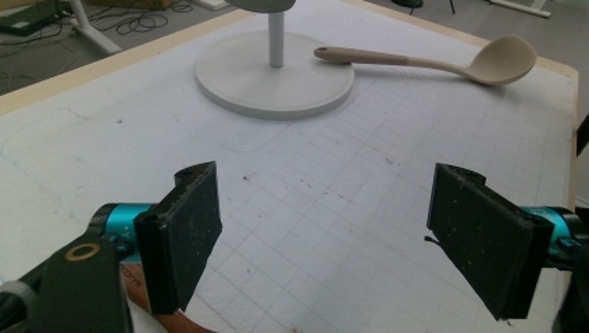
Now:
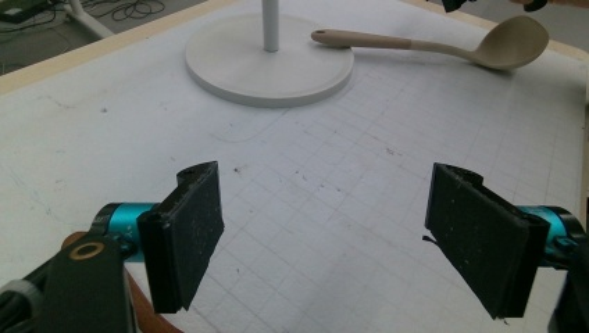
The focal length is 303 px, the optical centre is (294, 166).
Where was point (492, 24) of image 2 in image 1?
[484, 42]
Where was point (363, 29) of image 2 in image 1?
[362, 46]
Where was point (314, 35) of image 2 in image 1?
[317, 52]
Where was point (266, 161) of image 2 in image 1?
[272, 170]
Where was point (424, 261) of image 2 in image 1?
[422, 263]
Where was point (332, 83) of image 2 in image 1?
[334, 97]
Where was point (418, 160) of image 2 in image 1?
[416, 169]
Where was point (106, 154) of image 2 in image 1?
[122, 163]
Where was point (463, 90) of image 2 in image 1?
[457, 104]
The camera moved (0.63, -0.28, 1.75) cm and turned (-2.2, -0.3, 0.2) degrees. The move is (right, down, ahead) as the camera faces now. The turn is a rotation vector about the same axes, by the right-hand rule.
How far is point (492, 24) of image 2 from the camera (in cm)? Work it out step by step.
Same point in image 1: (484, 42)
Lens distortion: small
Corrected for the turn = (484, 42) rotated by (2.2, 0.3, -0.2) degrees = (489, 27)
Shift in x = 489 - 492 = -3 px, too small to triangulate
Estimated depth ~ 52.0 cm
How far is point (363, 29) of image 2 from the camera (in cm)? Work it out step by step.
Same point in image 1: (362, 46)
Lens distortion: small
Corrected for the turn = (362, 46) rotated by (2.2, 0.3, -0.2) degrees = (364, 32)
Shift in y = 32 - 29 = 3 px, too small to triangulate
Estimated depth ~ 46.1 cm
